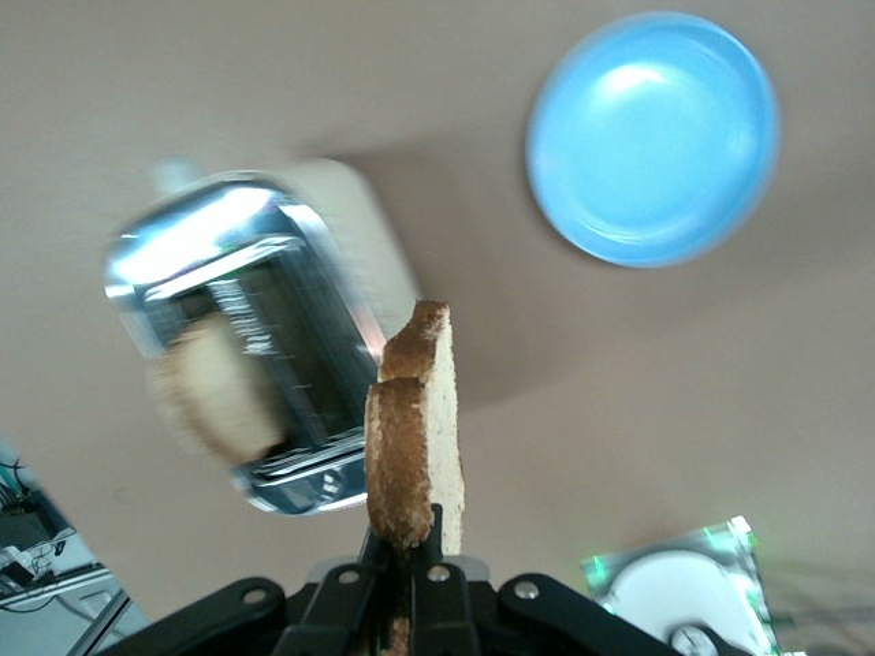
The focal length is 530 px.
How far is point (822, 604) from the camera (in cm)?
63.7
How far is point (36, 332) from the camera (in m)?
0.568
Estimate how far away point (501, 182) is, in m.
0.483
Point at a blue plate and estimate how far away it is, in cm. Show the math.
Location: (651, 149)
Endpoints: (569, 56), (738, 225)
Size in the image = √((738 − 569)² + (225 − 56)²) = 239 px
True size ≈ 20.9 cm
Depth = focal length × true size ÷ size in the image = 530 × 20.9 ÷ 239 = 46.3 cm
